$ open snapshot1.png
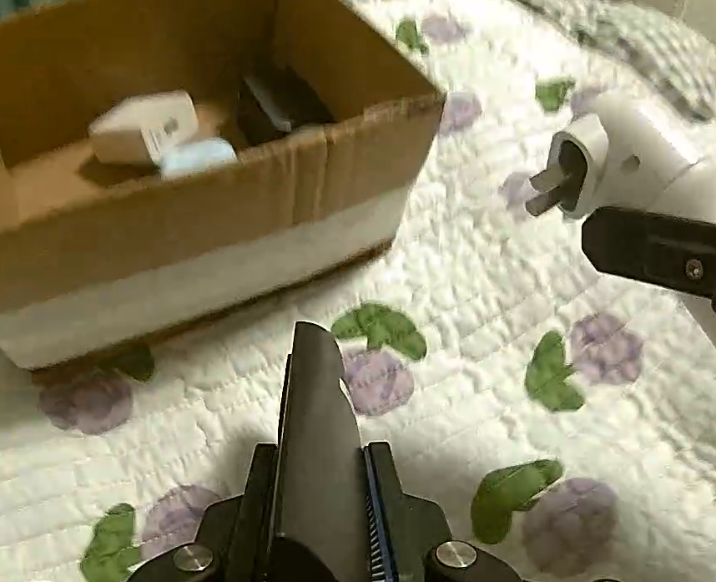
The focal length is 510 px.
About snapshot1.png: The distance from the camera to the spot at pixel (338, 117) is 29.9 centimeters.
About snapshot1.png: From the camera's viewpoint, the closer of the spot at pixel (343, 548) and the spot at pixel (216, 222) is the spot at pixel (343, 548).
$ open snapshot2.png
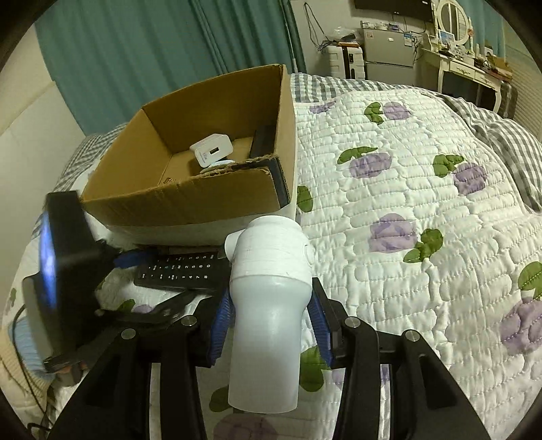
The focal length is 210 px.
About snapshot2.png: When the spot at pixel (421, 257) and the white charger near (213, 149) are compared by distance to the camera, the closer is the spot at pixel (421, 257).
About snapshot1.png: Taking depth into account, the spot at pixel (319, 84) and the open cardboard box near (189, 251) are 16.9 centimeters apart.
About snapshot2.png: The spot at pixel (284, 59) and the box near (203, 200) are 214.9 centimeters apart.
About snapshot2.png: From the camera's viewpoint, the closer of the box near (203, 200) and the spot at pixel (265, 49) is the box near (203, 200).
